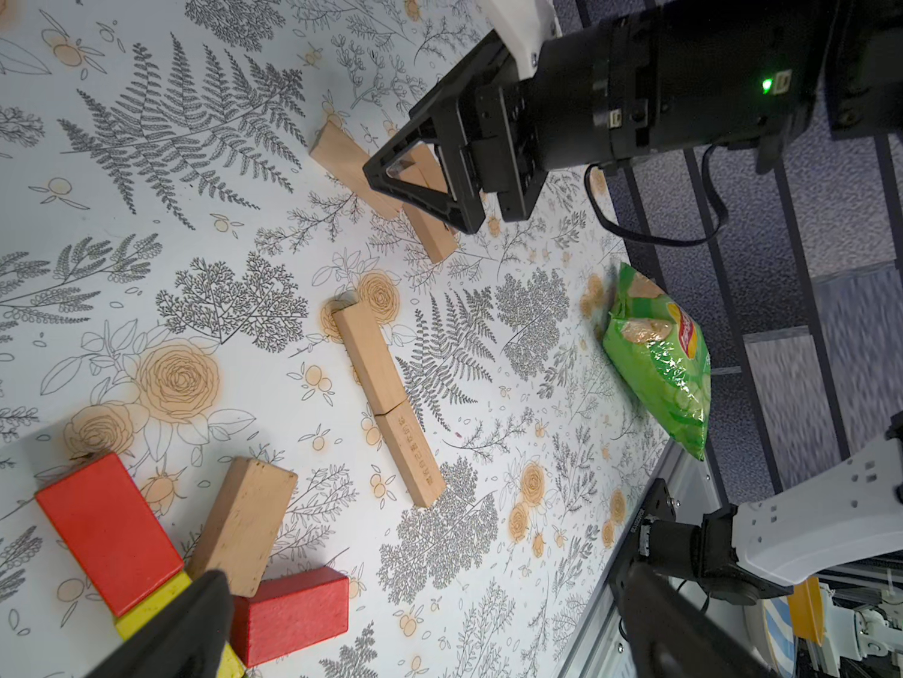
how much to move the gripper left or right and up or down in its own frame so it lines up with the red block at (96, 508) left: 13.6cm; down: 4.2cm
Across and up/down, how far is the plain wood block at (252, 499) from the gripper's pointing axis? left: 8.7cm; down: 6.8cm
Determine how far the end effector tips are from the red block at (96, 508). roughly 15.5cm
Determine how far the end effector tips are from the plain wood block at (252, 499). roughly 14.5cm
